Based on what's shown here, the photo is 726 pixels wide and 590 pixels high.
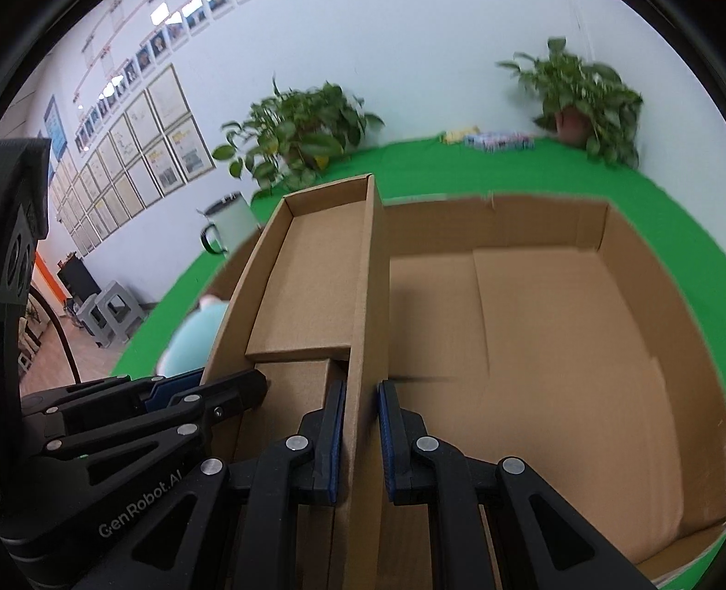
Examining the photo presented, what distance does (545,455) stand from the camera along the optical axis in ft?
0.474

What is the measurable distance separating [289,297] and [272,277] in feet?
0.095

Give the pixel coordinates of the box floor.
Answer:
(547,345)

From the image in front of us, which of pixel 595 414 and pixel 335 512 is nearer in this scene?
pixel 335 512

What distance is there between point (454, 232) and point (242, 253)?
0.279 metres

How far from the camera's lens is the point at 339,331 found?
0.460ft

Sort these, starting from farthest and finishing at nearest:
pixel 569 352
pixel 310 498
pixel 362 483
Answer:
pixel 569 352 > pixel 362 483 > pixel 310 498

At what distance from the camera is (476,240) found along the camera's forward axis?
1.103 ft

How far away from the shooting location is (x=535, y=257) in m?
0.306

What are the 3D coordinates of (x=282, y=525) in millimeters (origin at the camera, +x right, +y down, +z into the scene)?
(-17, 47, 43)

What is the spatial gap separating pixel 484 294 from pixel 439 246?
0.099 meters

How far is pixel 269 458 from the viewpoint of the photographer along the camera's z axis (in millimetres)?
64

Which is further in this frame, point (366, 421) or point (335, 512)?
point (366, 421)

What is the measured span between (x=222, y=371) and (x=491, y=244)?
12.94 inches

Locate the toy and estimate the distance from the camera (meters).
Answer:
(197,335), 0.207 meters

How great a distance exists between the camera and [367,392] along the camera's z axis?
10.3cm

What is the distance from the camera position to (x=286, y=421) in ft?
0.407

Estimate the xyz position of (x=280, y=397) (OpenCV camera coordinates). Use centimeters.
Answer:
(-4.2, 5.1, 13.3)

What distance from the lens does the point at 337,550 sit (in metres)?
0.064
